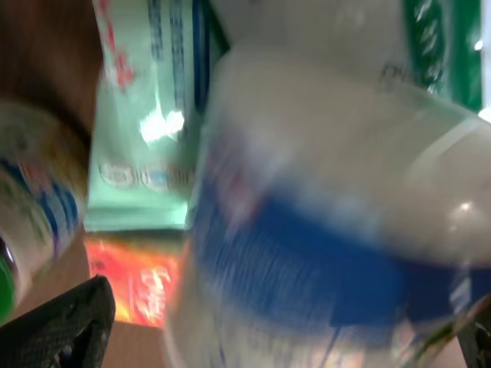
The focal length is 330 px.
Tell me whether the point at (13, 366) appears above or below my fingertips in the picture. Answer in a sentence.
In the picture, the point at (13, 366) is below the fingertips.

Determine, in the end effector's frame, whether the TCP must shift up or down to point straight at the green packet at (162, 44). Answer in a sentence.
In the gripper's own frame, the vertical direction toward the green packet at (162, 44) is up.

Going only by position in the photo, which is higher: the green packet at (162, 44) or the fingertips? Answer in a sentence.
The green packet at (162, 44) is higher in the photo.

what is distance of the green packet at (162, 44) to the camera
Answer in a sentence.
It's 99 millimeters away.

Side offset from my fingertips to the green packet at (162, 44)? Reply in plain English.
34 millimeters to the left to line up with the green packet at (162, 44).

